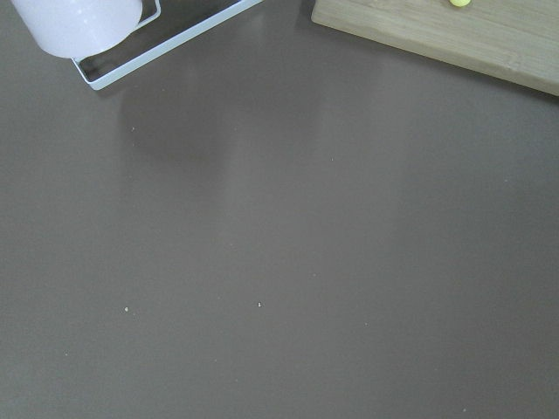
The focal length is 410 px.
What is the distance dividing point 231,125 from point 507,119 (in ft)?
0.828

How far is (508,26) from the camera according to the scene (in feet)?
1.203

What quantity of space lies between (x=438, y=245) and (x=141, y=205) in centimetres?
25.9

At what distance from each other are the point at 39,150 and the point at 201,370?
230 mm

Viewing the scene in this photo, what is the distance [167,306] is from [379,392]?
192 mm

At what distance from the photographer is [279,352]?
13.37 inches

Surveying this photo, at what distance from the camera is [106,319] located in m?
0.334

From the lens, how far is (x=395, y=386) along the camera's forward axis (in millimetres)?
343

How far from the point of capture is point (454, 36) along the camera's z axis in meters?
0.362

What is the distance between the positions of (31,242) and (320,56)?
0.296 metres

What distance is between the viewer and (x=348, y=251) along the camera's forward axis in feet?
1.154

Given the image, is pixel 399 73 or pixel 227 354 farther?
pixel 399 73

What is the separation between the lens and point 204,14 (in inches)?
14.26

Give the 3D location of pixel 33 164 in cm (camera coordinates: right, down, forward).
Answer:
(-20.8, -4.0, 34.3)

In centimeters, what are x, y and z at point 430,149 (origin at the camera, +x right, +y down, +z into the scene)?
(13.5, -5.6, 36.5)

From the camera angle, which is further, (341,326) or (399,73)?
(399,73)

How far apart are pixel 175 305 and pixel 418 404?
22.1 centimetres

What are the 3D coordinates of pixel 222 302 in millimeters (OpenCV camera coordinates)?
(-48, 76, 341)

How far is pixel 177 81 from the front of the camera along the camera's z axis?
358mm

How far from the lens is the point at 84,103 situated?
13.81 inches

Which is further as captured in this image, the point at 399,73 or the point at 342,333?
the point at 399,73
